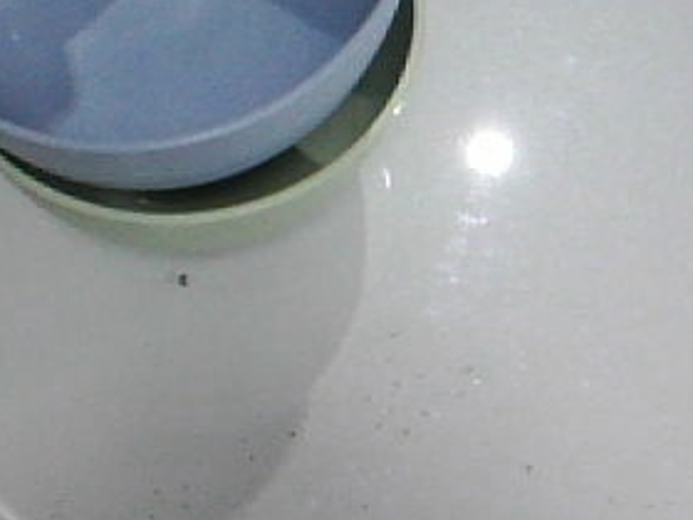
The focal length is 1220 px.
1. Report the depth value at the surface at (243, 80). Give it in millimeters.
That's 362 millimeters.
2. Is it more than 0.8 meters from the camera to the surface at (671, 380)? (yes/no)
no
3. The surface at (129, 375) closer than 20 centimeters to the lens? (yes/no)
no
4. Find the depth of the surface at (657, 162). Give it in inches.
15.4 inches.
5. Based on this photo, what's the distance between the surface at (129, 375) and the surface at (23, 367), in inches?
Best guess: 1.2 inches.
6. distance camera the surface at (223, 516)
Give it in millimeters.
Looks like 331 millimeters.
